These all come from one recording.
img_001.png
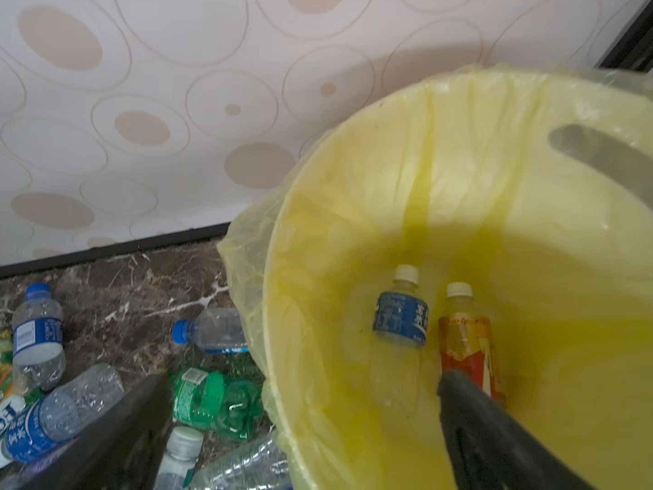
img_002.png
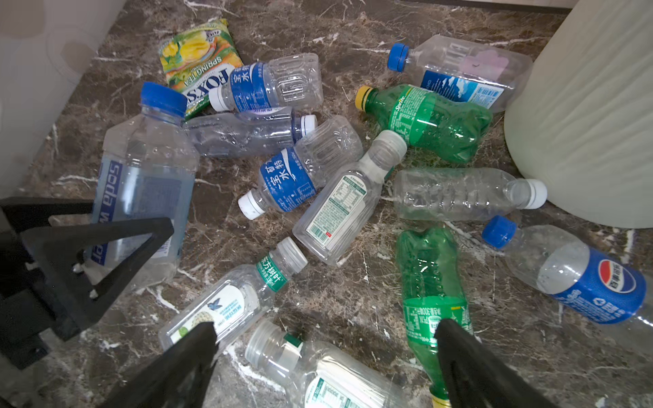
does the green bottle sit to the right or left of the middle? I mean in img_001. Left.
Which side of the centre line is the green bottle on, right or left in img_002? Right.
